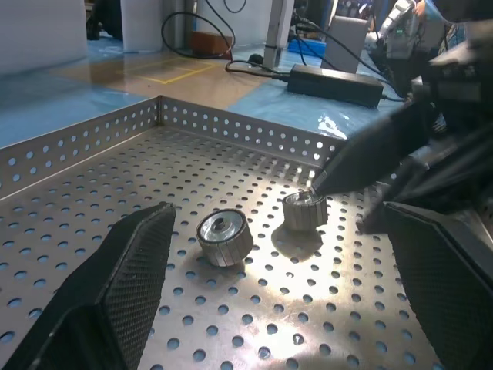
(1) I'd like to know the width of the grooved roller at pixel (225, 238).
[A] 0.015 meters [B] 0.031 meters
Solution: B
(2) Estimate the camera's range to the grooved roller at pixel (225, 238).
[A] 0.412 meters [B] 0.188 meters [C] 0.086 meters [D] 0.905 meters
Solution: B
